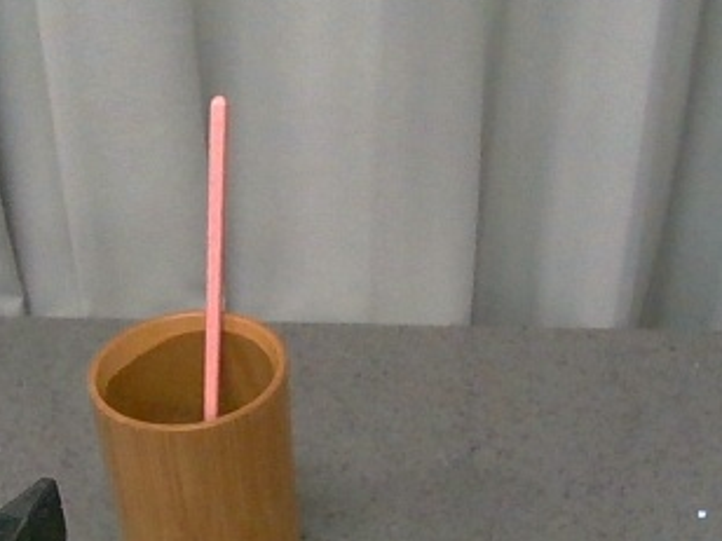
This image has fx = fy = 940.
camera range to pixel <627, 5> ... 55.1 centimeters
pixel <310, 469> range from camera ... 52.0 centimeters
pixel <205, 387> camera distance ... 43.2 centimeters
